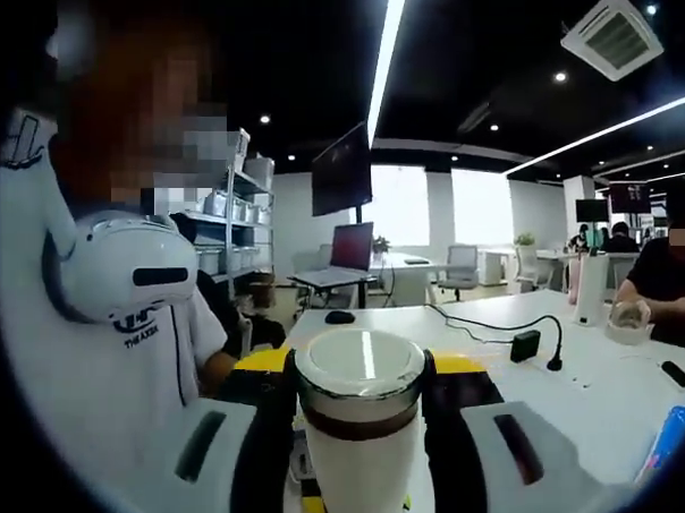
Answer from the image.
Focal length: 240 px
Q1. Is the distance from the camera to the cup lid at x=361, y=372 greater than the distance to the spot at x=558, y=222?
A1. no

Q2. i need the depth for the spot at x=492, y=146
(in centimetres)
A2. Looks like 368.1 cm.

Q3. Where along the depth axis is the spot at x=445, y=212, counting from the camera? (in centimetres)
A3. 469.2 cm from the camera.

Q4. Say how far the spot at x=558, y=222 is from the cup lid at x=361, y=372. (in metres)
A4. 6.865 m or so.

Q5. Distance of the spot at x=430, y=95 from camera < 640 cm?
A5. yes

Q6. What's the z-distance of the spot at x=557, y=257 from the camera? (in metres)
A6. It's roughly 2.336 m from the lens.

